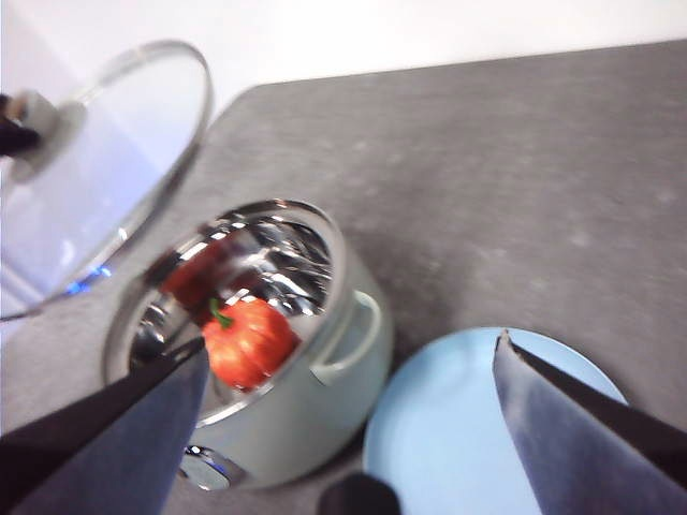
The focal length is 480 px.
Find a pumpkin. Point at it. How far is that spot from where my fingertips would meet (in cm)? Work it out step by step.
Where the fingertips would meet: at (351, 349), depth ~ 13.4 cm
Pumpkin: at (246, 341), depth ~ 41.0 cm
Ahead = object depth - fingertip depth = 41.0 - 13.4 = 27.6 cm
Right of the fingertips ~ -8.9 cm
Down from the fingertips ~ 4.7 cm
Distance = sqrt(ahead**2 + right**2 + down**2) = sqrt(27.6**2 + (-8.9)**2 + 4.7**2) = 29.4 cm
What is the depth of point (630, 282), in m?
0.42
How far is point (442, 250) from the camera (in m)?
0.53
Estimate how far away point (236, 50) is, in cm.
100.0
